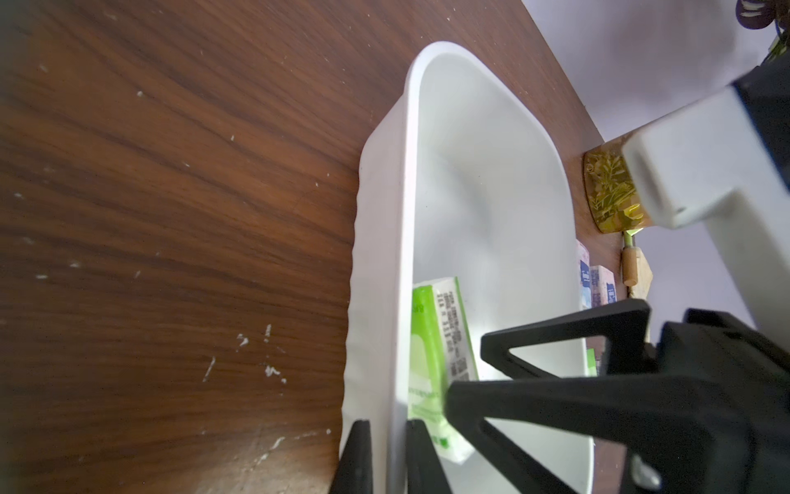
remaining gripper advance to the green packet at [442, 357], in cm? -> I'd say 3.0 centimetres.
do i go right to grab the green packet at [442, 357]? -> Yep
